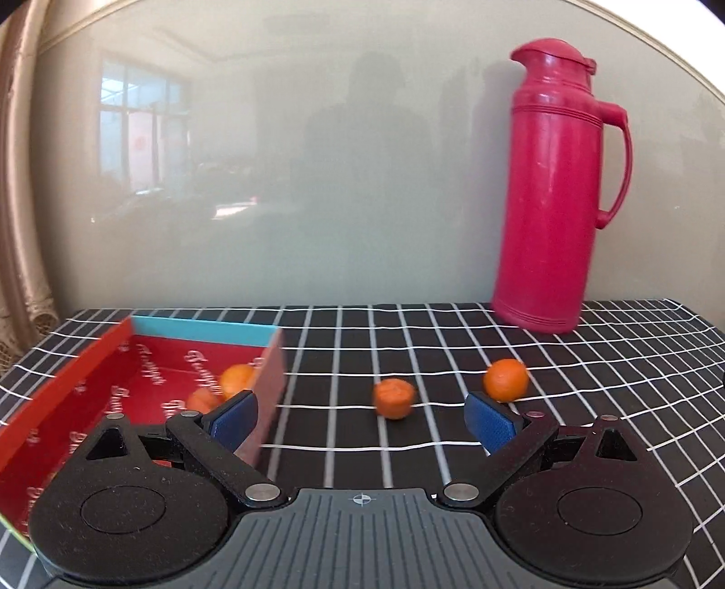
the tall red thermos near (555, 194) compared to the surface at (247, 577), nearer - the surface at (247, 577)
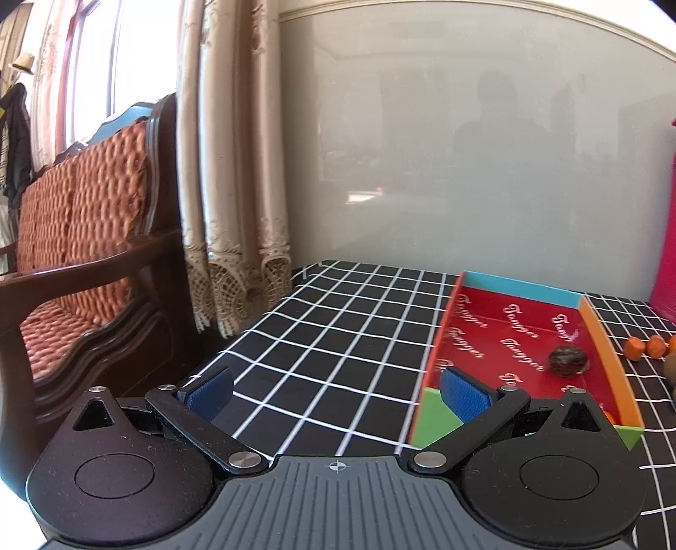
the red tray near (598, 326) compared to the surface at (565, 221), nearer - the red tray near (598, 326)
